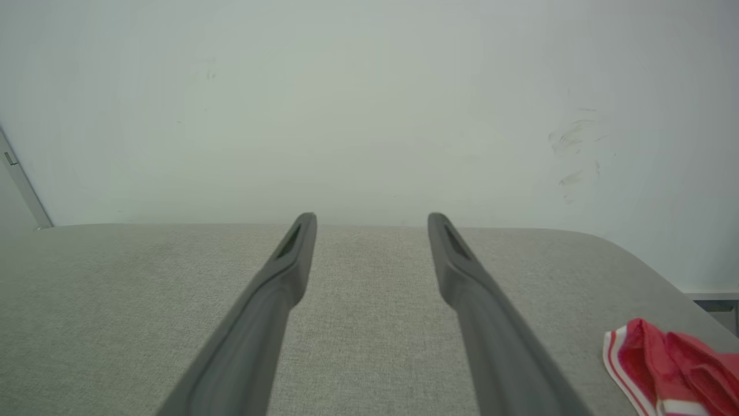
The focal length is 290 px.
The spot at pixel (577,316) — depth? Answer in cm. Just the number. 27.5
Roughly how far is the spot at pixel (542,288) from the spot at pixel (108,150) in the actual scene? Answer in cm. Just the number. 94.4
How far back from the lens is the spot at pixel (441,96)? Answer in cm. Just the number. 55.2
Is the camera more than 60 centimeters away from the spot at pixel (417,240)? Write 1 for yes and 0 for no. 0
